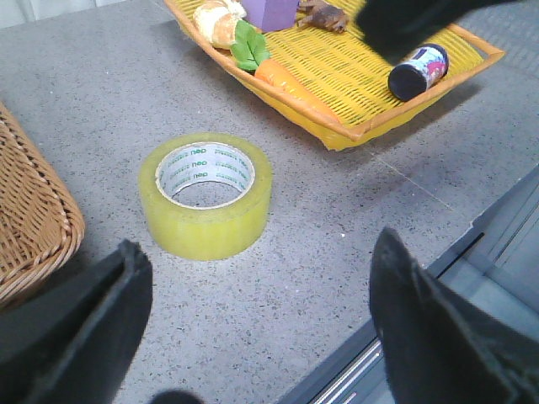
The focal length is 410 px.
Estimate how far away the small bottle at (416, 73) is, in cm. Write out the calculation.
True size ~ 8.5 cm
Endpoints: (392, 93), (445, 50)
Apparent size = sqrt((445 - 392)**2 + (93 - 50)**2) = 68 px
Distance from the camera = focal length * true size / apparent size = 410 * 8.5 / 68 = 51.2 cm
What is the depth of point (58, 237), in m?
0.27
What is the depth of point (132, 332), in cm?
9.7
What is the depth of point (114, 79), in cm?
52.6
